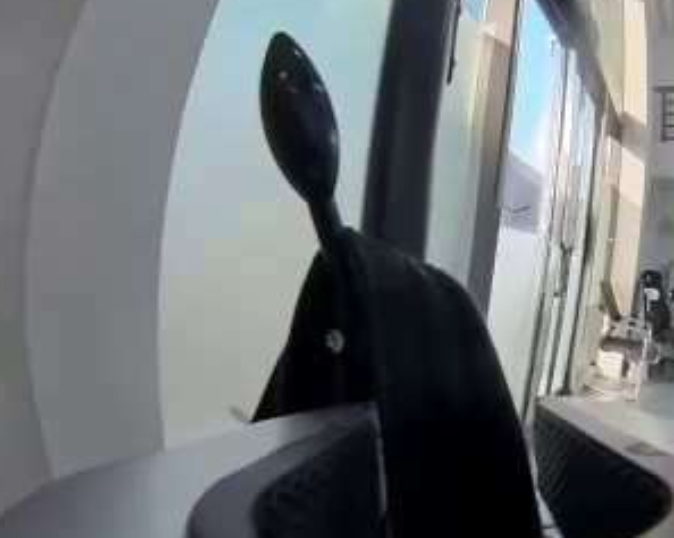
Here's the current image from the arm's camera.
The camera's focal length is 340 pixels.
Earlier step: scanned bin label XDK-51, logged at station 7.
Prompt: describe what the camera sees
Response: A glossy black oval piece on a thin stem sticks up beside draped black material, with gripper parts at the bottom and tall windows and a chair behind.

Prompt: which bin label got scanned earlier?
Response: The scanned bin label was XDK-51.

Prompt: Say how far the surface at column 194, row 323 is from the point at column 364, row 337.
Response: 0.598 m.

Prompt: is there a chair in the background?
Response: Yes, there's a chair off to the right.

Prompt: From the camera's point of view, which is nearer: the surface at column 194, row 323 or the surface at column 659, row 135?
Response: The surface at column 194, row 323.

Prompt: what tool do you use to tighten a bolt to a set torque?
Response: a torque wrench

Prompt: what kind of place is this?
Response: indoors, by tall windows

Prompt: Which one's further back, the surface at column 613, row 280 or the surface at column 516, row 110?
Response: The surface at column 613, row 280.

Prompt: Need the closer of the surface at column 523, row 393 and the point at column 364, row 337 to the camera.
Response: The point at column 364, row 337.

